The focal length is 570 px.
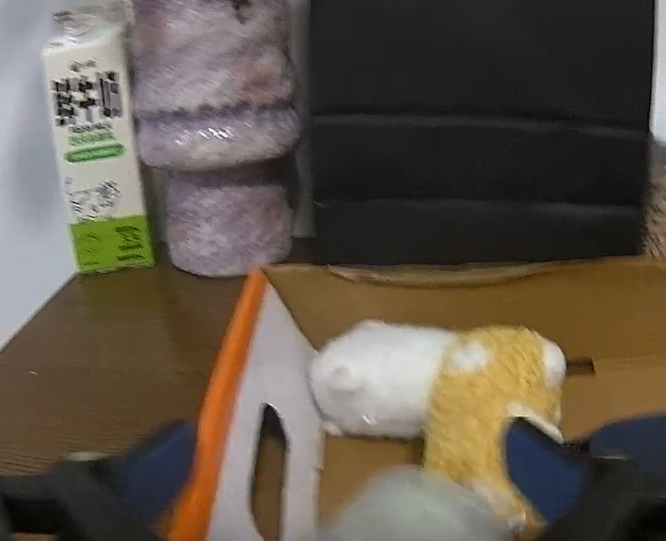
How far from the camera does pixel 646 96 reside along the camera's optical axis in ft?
1.169

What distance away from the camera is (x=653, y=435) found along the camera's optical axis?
0.217 meters

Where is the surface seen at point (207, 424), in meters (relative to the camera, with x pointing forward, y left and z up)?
(0.182, 0.042, -0.051)

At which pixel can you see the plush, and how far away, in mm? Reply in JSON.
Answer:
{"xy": [431, 386], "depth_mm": 243}

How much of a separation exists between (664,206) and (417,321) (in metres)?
0.254

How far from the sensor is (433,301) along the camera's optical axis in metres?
0.299

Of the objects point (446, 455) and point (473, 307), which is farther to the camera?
point (473, 307)

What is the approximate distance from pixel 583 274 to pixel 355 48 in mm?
218

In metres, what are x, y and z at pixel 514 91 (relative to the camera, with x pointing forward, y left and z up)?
(0.378, -0.129, 0.130)

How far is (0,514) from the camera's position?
0.073m

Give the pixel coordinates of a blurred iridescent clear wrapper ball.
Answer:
[416, 526]

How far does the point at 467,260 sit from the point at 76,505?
0.380 metres

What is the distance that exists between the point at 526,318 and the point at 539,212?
135mm

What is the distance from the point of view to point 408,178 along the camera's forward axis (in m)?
0.409

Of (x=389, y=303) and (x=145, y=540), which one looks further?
(x=389, y=303)

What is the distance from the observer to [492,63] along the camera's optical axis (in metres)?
0.372

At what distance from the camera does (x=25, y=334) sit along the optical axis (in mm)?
386

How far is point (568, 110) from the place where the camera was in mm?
375

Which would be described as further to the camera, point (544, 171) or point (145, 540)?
point (544, 171)
